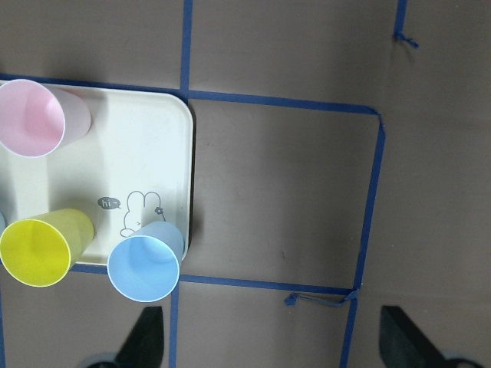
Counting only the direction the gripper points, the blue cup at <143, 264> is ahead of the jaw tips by 27.4 centimetres.
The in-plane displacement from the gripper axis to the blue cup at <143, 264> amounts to 14.3 centimetres to the left and 7.2 centimetres down.
